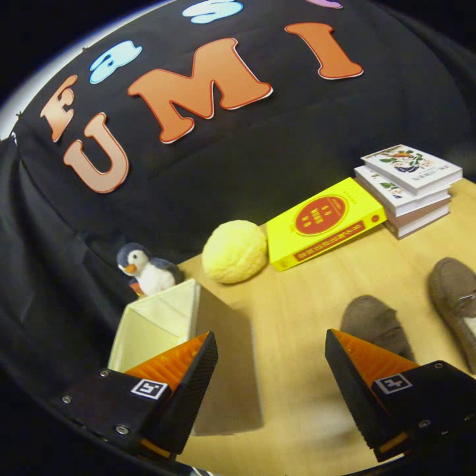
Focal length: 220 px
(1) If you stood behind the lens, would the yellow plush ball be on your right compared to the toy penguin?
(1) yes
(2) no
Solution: 1
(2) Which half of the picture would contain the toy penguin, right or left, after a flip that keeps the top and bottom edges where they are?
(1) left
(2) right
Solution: 2
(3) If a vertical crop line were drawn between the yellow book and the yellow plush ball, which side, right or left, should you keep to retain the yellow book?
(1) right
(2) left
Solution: 1
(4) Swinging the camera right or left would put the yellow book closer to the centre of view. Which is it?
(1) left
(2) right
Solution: 2
